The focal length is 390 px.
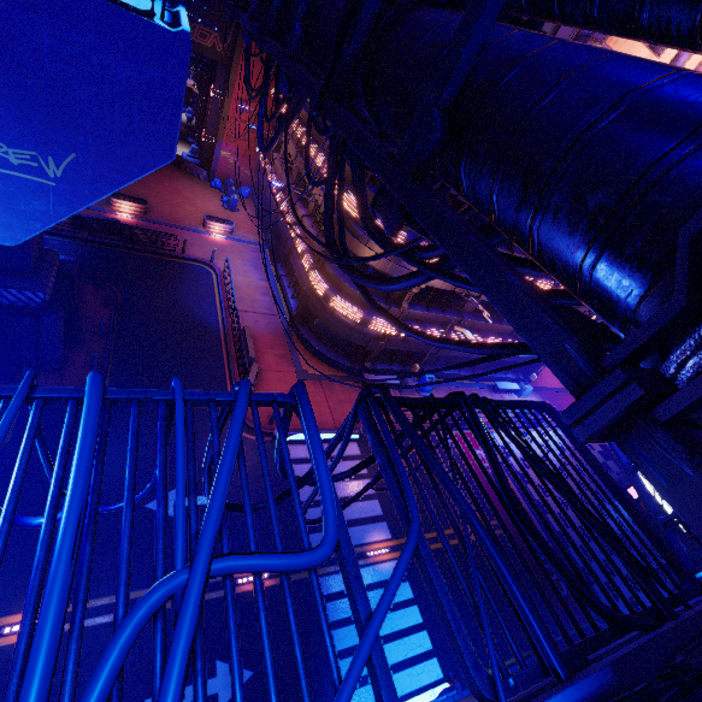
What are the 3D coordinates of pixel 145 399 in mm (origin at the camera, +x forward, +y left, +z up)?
(2659, 1431, -330)

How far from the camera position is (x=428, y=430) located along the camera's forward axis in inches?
185

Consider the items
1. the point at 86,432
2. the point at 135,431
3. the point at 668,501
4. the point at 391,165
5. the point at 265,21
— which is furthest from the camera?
the point at 265,21

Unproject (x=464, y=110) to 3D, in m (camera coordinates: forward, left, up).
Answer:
(3.06, -0.91, 1.94)

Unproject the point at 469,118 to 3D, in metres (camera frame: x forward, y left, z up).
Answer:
(3.01, -0.93, 1.84)

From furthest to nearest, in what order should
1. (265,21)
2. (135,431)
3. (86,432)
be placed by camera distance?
(265,21) > (135,431) > (86,432)

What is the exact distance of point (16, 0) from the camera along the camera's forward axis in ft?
23.0

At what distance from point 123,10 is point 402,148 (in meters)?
8.37

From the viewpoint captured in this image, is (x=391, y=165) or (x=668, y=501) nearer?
(x=668, y=501)

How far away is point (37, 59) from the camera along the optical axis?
301 inches

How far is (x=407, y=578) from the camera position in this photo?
636 inches

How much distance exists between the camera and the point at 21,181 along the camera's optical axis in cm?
903

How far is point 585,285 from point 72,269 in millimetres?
20087

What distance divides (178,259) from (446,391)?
2012cm

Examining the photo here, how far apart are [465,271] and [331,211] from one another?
511 cm

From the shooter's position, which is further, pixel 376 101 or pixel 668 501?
pixel 376 101

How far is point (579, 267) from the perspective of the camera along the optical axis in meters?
2.33

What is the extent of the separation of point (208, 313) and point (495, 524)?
1955 centimetres

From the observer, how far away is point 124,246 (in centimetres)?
2365

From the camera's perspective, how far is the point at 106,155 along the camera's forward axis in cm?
921

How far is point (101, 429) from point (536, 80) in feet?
12.0

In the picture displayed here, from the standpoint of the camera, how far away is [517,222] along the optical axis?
2766 mm

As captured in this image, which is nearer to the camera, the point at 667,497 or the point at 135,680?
the point at 667,497
